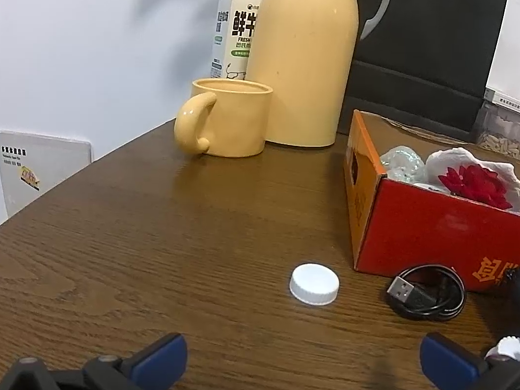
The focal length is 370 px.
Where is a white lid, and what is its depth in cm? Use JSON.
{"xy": [314, 285], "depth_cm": 21.9}
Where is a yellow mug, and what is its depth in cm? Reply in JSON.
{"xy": [222, 121], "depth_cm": 37.6}
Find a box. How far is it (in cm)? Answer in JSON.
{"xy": [401, 225], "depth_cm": 23.0}
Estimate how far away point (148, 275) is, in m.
0.21
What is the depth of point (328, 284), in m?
0.22
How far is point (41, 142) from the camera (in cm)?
80.0
